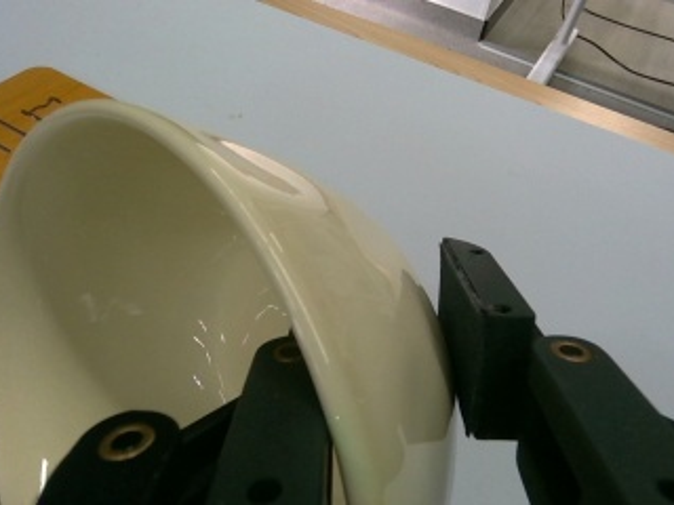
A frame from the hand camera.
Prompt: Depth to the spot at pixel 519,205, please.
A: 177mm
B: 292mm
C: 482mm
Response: B

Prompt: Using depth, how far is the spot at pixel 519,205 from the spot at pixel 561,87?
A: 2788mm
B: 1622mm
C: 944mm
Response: B

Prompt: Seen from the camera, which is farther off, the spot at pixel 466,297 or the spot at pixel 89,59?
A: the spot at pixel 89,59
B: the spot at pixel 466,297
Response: A

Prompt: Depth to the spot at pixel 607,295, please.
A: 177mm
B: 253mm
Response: B

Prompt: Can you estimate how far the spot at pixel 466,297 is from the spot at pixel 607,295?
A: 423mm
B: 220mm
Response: B

